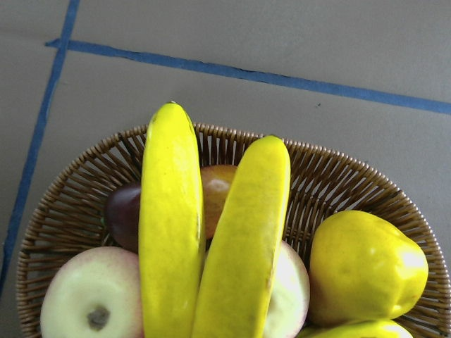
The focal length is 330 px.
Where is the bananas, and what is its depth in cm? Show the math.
Position in the image: (246, 232)
Edges: (214, 233), (280, 246)
Span in pixels = sqrt((280 - 214)^2 + (246 - 233)^2) = 67 px
True span ≈ 3.7 cm
Distance = focal length * true span / span in pixels = 330 * 3.7 / 67 = 18.2 cm
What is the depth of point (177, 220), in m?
0.184
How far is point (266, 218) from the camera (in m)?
0.178
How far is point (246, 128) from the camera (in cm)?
29.0
